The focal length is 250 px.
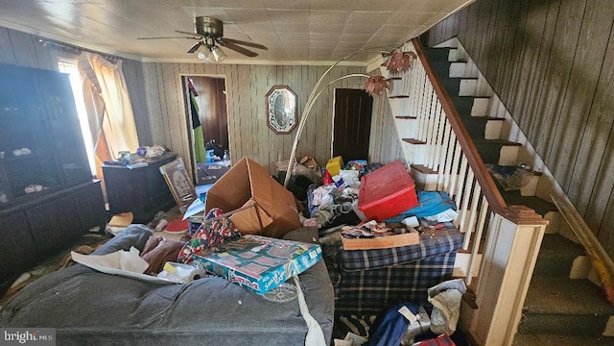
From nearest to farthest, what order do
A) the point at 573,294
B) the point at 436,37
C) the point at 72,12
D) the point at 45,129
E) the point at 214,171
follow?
the point at 573,294, the point at 72,12, the point at 45,129, the point at 436,37, the point at 214,171

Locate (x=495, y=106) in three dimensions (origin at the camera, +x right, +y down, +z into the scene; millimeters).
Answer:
(1870, -662, 2459)

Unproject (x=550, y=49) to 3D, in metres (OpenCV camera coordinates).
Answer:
(1.88, -0.96, 1.92)

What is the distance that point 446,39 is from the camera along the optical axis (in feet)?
10.5

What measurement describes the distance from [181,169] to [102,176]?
96cm

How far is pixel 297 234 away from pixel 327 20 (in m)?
1.60

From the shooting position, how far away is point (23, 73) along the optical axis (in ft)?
7.20

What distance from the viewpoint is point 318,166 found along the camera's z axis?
13.9 ft

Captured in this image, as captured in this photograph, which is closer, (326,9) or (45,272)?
(326,9)

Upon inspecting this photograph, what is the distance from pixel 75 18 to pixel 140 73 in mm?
1972

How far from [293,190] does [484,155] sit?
217 cm

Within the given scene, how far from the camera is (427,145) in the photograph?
2137 mm

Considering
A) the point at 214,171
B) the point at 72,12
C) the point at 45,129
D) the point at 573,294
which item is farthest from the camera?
the point at 214,171

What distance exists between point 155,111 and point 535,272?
16.1 ft

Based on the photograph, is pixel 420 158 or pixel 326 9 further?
pixel 420 158

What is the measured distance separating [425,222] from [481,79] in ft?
6.08

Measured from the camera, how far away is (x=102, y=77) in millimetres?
3049

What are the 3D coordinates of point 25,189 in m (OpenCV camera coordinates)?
(-2.55, 0.15, 2.24)

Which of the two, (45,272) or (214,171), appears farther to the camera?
(214,171)

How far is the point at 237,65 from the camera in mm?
3941

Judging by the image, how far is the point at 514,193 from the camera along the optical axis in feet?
6.70

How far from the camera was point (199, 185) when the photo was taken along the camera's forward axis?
14.5ft

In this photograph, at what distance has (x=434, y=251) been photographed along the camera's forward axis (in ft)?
5.45
